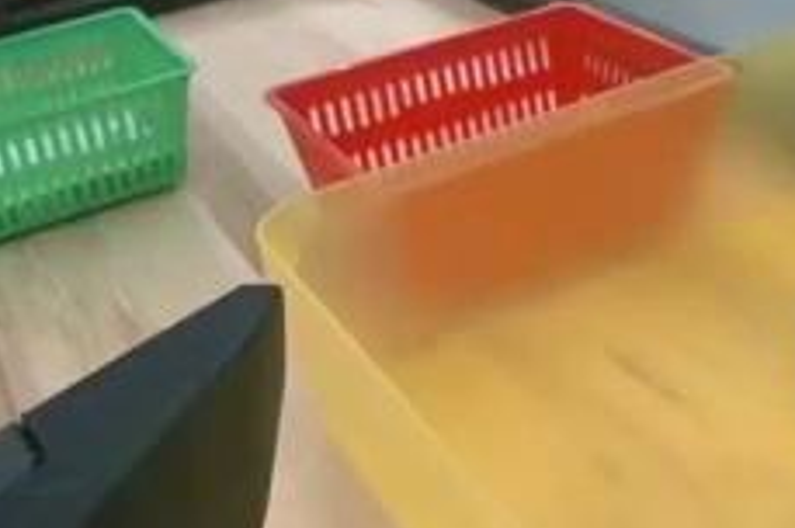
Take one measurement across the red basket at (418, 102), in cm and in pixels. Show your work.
Actual size ≈ 15.4 cm
Opposite edges: (291, 139), (636, 32)
Size in pixels = sqrt((636 - 291)^2 + (139 - 32)^2) = 361 px
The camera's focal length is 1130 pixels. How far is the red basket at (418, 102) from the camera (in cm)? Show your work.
Depth = focal length * actual size / size in pixels = 1130 * 15.4 / 361 = 48.2 cm
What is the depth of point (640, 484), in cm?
31.8
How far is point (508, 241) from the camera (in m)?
0.392
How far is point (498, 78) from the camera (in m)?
0.500
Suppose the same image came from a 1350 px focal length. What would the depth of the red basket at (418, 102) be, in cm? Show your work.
Depth = focal length * actual size / size in pixels = 1350 * 15.4 / 361 = 57.6 cm
